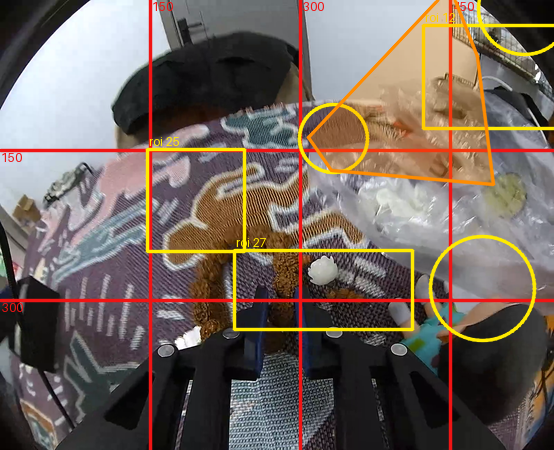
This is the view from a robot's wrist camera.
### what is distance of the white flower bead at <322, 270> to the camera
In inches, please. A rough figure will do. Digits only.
5

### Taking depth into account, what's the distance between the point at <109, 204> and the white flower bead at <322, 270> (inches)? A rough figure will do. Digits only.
12

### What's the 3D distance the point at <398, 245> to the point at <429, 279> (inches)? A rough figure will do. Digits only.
2

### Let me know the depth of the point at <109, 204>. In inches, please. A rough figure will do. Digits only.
9

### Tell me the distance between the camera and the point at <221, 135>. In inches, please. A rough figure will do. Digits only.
10

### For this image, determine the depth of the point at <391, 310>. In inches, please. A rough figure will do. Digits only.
5

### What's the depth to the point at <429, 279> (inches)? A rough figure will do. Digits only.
5

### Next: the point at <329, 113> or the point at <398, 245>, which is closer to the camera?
point at <398, 245>

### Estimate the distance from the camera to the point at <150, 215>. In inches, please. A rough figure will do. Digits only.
8

